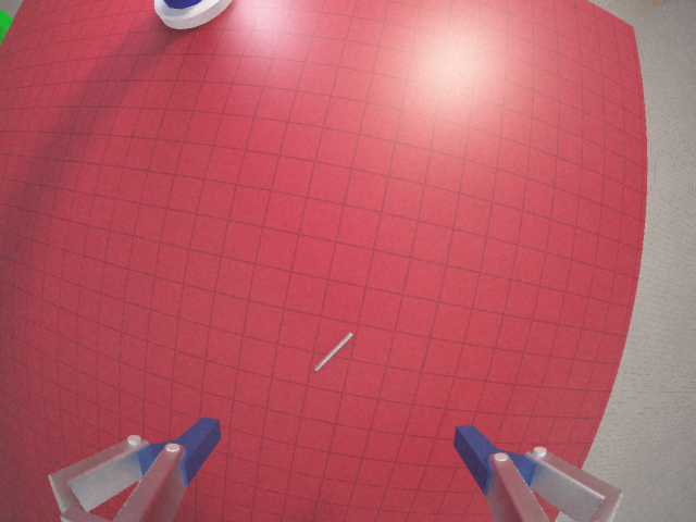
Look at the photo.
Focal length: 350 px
In this image, the depth of pixel (x=681, y=176) is roughly 1.19m.
In this photo, of pixel (x=680, y=76) and pixel (x=56, y=214), the more distant one is pixel (x=680, y=76).
As the crow flies, pixel (x=663, y=113) to pixel (x=56, y=214) is 2.27m.
In this photo, of pixel (x=690, y=250) and pixel (x=231, y=332), the one closer to the camera is pixel (x=231, y=332).
The Euclidean distance from pixel (x=690, y=250) to pixel (x=231, y=332) measures 2.07m.
